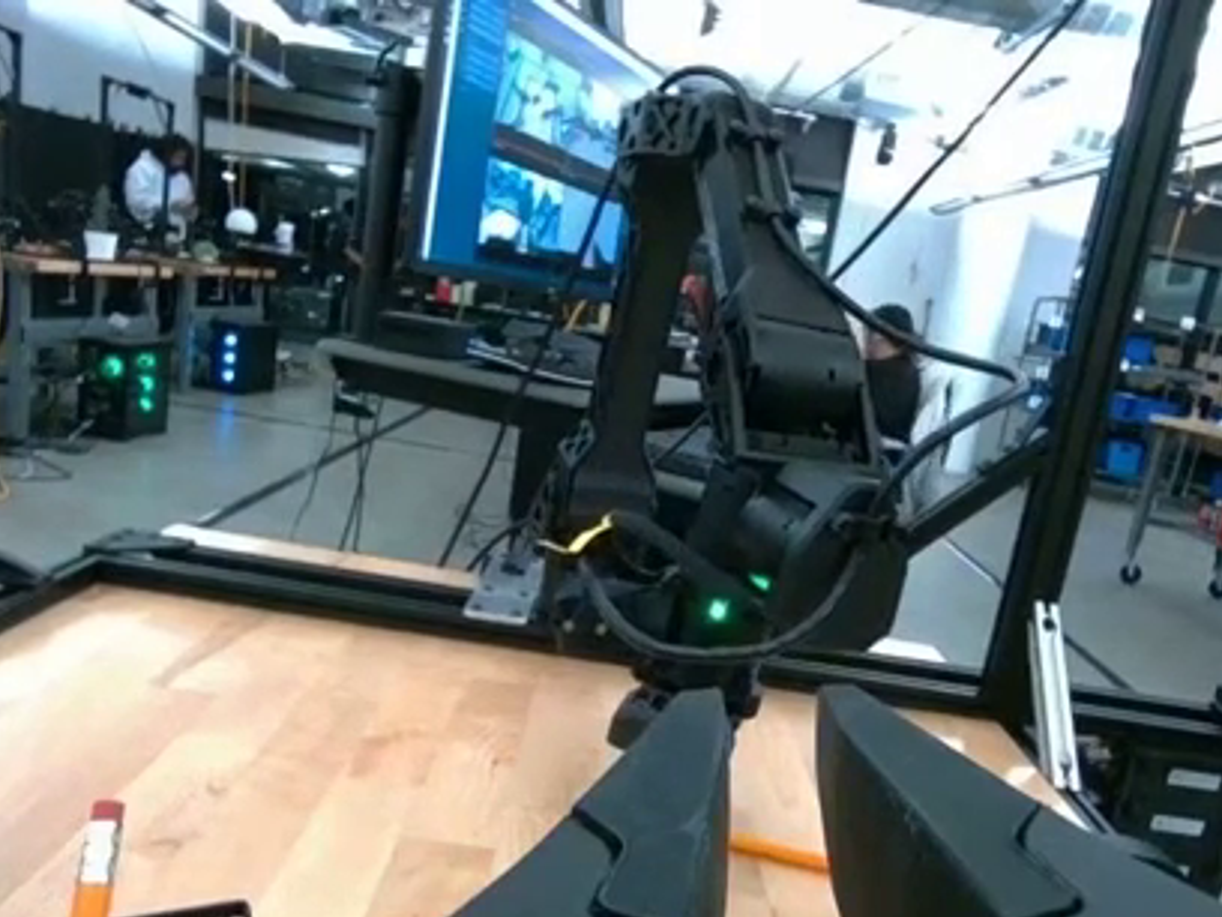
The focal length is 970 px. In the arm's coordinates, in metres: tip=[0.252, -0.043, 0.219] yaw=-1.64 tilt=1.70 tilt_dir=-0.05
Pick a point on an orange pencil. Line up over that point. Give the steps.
Orange pencil: pixel (88, 915)
Going straight down, the gripper lands: below the image
Error right in the image ≈ -0.128 m
Error up in the image ≈ 0.096 m
Image right, in the arm's axes = (cos(yaw), sin(yaw)) = (cos(-1.64), sin(-1.64)) = (-0.069, -0.998)
Image up, in the arm's axes = (-sin(yaw), cos(yaw)) = (0.998, -0.069)
Move = error right · image right + error up · image up = -0.128 · (-0.069, -0.998) + 0.096 · (0.998, -0.069) = (0.105, 0.121) m
Goal = tip + move = (0.252, -0.043) + (0.105, 0.121) = (0.357, 0.078) m
Distance to move = √(0.105² + 0.121²) = 0.160 m
Lined up before moving (within 0.02 m)? 0.160 ≥ 0.02, so no
